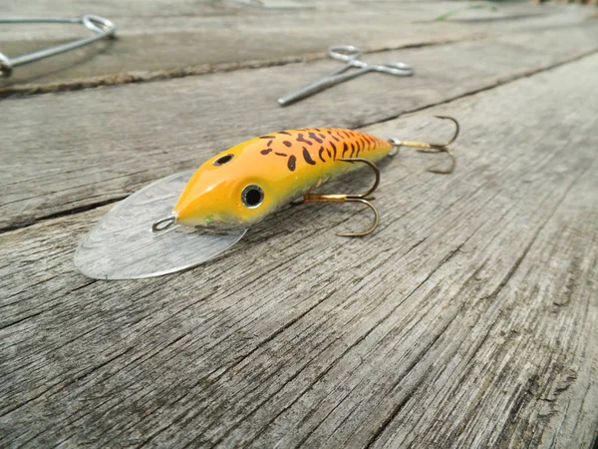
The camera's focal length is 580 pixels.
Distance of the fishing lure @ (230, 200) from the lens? It's 161 mm away.
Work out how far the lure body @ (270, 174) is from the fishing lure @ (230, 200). Around 15 mm, point to point.
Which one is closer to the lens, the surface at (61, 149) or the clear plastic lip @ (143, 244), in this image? The closer one is the clear plastic lip @ (143, 244).
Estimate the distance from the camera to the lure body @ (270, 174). It's 167 mm away.
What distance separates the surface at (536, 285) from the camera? It's about 170 mm away.
